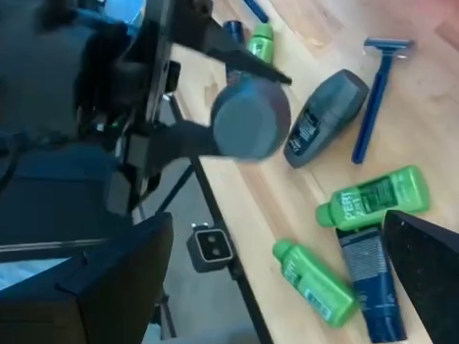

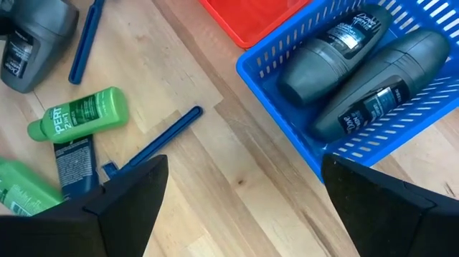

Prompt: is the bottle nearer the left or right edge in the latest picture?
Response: Left.

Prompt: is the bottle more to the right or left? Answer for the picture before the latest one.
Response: Right.

